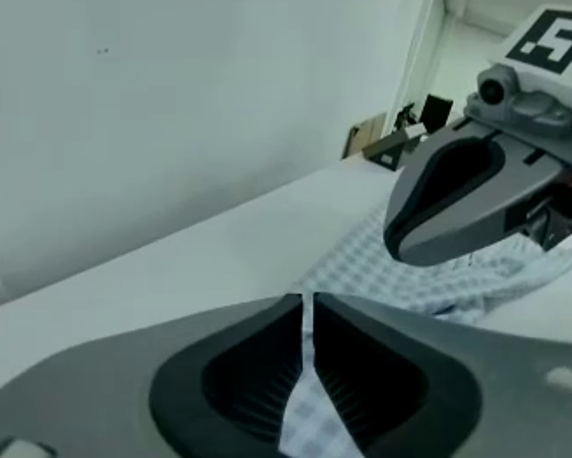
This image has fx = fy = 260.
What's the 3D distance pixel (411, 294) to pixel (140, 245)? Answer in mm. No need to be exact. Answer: 387mm
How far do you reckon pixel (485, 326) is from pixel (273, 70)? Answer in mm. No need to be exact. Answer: 526mm
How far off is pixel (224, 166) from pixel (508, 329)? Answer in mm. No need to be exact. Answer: 500mm
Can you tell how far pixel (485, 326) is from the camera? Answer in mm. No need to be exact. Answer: 272mm
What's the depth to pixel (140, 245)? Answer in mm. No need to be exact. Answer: 394mm
